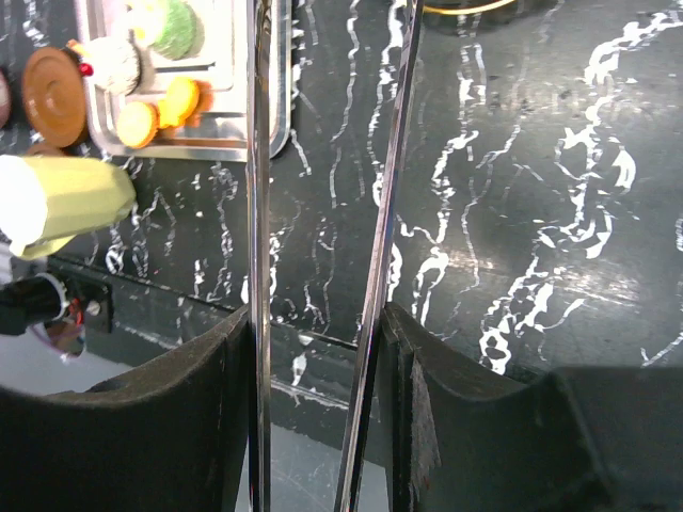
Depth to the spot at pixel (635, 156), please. 0.288 meters
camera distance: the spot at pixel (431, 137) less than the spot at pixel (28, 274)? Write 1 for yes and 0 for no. 1
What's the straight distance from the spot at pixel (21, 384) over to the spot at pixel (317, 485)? 0.540 meters
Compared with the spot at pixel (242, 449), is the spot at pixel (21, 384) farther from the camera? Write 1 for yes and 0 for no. 1
